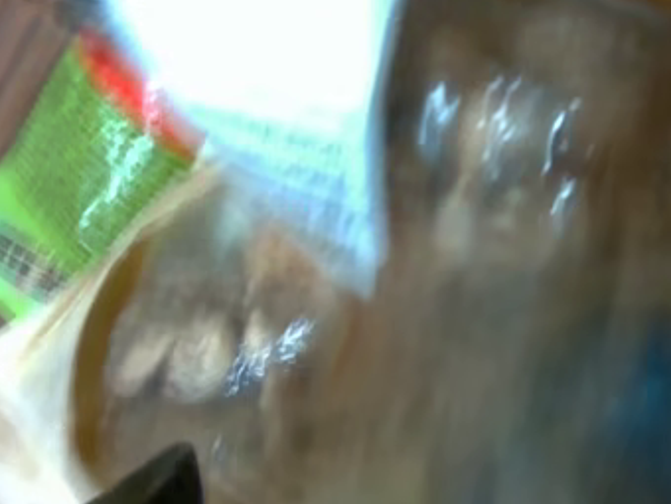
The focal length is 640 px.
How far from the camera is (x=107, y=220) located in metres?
0.14

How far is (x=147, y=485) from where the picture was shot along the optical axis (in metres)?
0.08

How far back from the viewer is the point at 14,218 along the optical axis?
16.1cm

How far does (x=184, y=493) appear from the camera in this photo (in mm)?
91

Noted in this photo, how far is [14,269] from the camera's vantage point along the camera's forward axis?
169 millimetres

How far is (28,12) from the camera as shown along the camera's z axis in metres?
0.18

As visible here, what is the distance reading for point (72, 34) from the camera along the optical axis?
0.590 ft

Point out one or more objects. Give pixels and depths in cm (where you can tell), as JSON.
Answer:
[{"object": "tan packet", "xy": [514, 287]}, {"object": "green packet", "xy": [40, 216], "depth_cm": 15.4}]

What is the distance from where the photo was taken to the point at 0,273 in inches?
6.82
